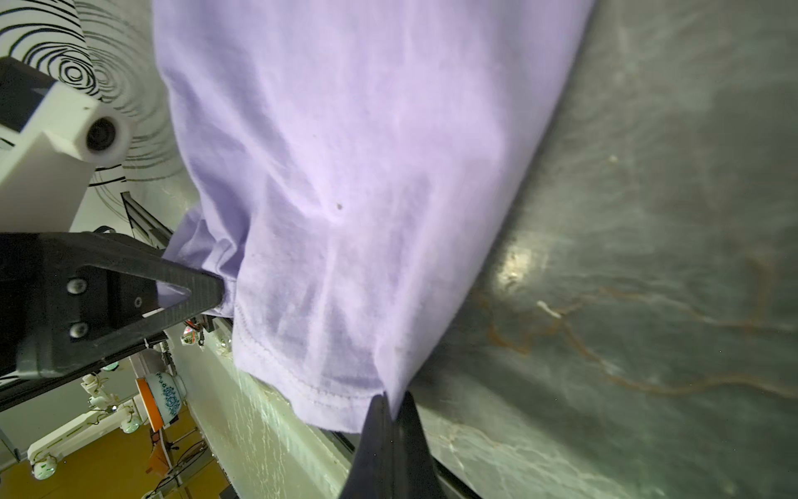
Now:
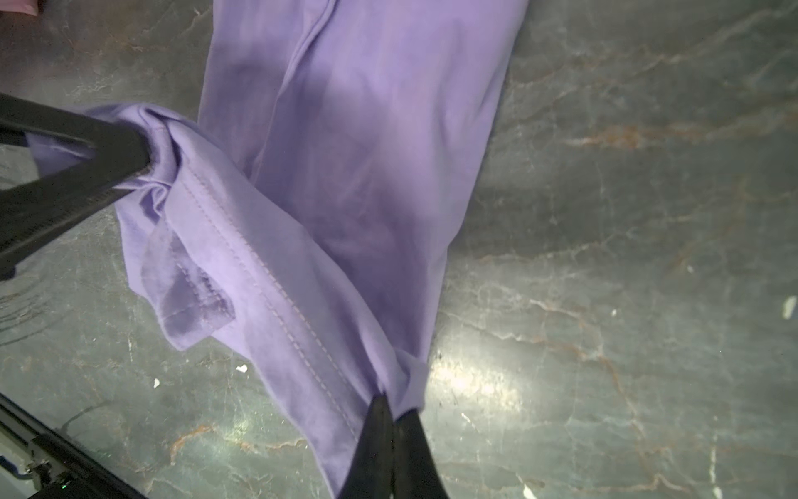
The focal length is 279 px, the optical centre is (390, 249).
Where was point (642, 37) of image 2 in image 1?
out of view
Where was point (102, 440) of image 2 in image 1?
[177, 215]
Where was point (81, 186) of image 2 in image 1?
moved
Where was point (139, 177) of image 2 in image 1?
moved
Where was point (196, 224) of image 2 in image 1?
moved
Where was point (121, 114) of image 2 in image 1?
moved
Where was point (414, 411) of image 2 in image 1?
on the gripper
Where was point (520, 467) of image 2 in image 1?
out of view
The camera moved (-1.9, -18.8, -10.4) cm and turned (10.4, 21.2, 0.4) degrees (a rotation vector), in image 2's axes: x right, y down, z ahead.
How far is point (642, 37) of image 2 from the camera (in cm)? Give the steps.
Match in image 1: out of view, so can't triangulate
Estimated depth ~ 12.5 cm
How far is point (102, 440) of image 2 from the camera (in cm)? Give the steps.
Match in image 1: (177, 215)
Lens distortion: small, but non-square pixels can throw off triangulation
Estimated depth ~ 31.8 cm
